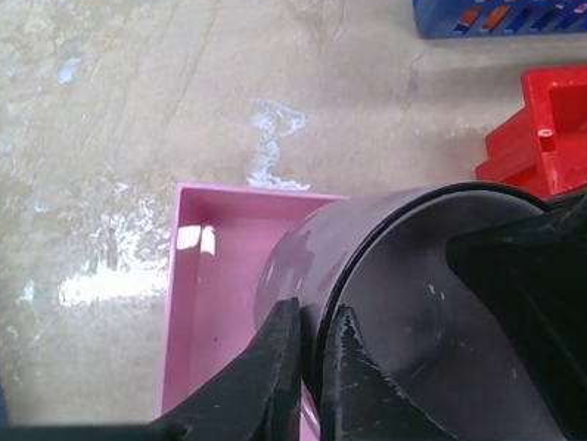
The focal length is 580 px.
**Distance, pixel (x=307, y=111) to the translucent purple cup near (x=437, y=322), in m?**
0.162 metres

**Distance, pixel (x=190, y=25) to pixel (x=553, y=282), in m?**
0.254 metres

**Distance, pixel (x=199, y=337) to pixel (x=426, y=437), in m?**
0.232 metres

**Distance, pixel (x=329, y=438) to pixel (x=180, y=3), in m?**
0.304 metres

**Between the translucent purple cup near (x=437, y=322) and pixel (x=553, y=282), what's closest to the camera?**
Pixel (x=553, y=282).

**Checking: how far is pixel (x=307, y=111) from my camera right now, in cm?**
About 32.0 centimetres.

